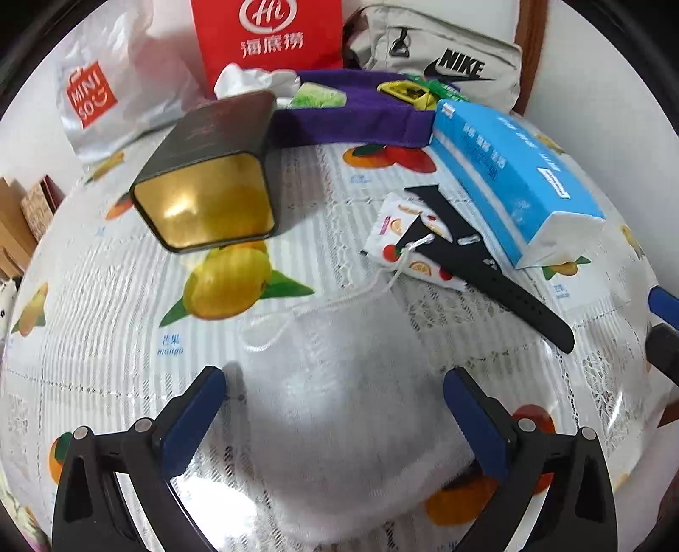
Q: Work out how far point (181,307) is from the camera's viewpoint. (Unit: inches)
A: It's roughly 5.1 in from the lens.
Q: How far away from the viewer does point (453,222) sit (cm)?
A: 16.1 cm.
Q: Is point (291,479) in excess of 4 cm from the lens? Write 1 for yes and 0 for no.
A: 1
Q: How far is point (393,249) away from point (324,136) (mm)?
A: Looks like 140 mm.
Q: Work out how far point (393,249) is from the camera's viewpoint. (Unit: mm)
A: That's 148 mm.
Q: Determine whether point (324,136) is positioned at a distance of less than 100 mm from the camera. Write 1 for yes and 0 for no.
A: 0
